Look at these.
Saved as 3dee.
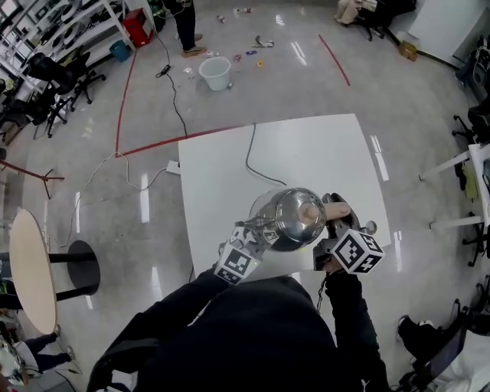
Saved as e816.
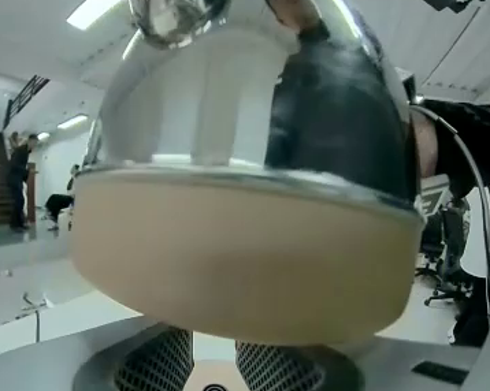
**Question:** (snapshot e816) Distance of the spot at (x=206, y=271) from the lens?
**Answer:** 83 millimeters.

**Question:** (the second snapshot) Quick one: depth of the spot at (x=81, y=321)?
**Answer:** 279 millimeters.

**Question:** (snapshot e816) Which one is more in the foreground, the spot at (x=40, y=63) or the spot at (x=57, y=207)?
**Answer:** The spot at (x=40, y=63).

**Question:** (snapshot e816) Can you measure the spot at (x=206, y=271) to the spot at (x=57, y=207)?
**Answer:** 4140 millimeters.

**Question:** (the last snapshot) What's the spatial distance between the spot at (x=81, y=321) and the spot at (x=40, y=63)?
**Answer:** 3448 millimeters.

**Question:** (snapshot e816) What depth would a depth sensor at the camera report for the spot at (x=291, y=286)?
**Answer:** 88 millimeters.

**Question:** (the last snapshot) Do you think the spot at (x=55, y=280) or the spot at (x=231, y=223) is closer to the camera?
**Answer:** The spot at (x=231, y=223).

